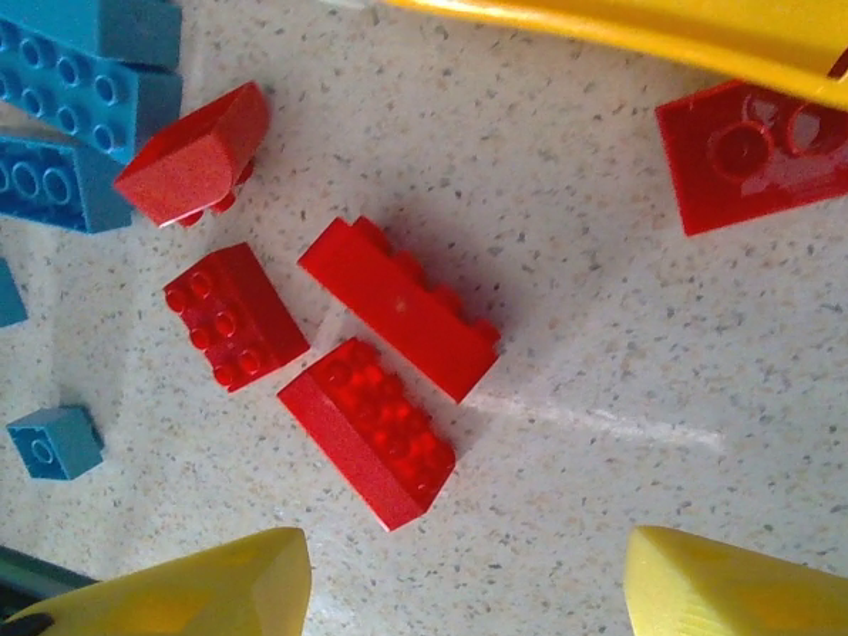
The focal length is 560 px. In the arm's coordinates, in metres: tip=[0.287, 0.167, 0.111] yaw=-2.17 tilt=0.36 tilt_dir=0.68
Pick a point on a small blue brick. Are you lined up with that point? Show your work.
Small blue brick: at (59, 441)
Where the gripper would land: (568, 349)
Error right in the picture ≈ -0.241 m
Error up in the picture ≈ -0.070 m
Picture right, in the arm's axes = (cos(yaw), sin(yaw)) = (cos(-2.17), sin(-2.17)) = (-0.564, -0.826)
Picture up, in the arm's axes = (-sin(yaw), cos(yaw)) = (0.826, -0.564)
Move = error right * picture right + error up * picture up = -0.241 * (-0.564, -0.826) + (-0.070) * (0.826, -0.564) = (0.078, 0.239) m
New position = tip + move = (0.287, 0.167) + (0.078, 0.239) = (0.365, 0.406) m
Distance to move = sqrt(0.078^2 + 0.239^2) = 0.251 m
Lined up (within 0.02 m)? 0.251 >= 0.02, so no
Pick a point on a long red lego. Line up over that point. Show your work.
Long red lego: at (349, 404)
Where the gripper would land: (568, 349)
Error right in the picture ≈ -0.068 m
Error up in the picture ≈ -0.019 m
Picture right, in the arm's axes = (cos(yaw), sin(yaw)) = (cos(-2.17), sin(-2.17)) = (-0.564, -0.826)
Picture up, in the arm's axes = (-sin(yaw), cos(yaw)) = (0.826, -0.564)
Move = error right * picture right + error up * picture up = -0.068 * (-0.564, -0.826) + (-0.019) * (0.826, -0.564) = (0.023, 0.067) m
New position = tip + move = (0.287, 0.167) + (0.023, 0.067) = (0.310, 0.234) m
Distance to move = sqrt(0.023^2 + 0.067^2) = 0.071 m
Lined up to begin with (within 0.02 m)? 0.071 >= 0.02, so no
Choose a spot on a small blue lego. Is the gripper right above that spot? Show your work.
Small blue lego: at (54, 181)
Where the gripper would land: (568, 349)
Error right in the picture ≈ -0.191 m
Error up in the picture ≈ 0.053 m
Picture right, in the arm's axes = (cos(yaw), sin(yaw)) = (cos(-2.17), sin(-2.17)) = (-0.564, -0.826)
Picture up, in the arm's axes = (-sin(yaw), cos(yaw)) = (0.826, -0.564)
Move = error right * picture right + error up * picture up = -0.191 * (-0.564, -0.826) + 0.053 * (0.826, -0.564) = (0.152, 0.128) m
New position = tip + move = (0.287, 0.167) + (0.152, 0.128) = (0.439, 0.295) m
Distance to move = sqrt(0.152^2 + 0.128^2) = 0.199 m
Lined up (within 0.02 m)? 0.199 >= 0.02, so no
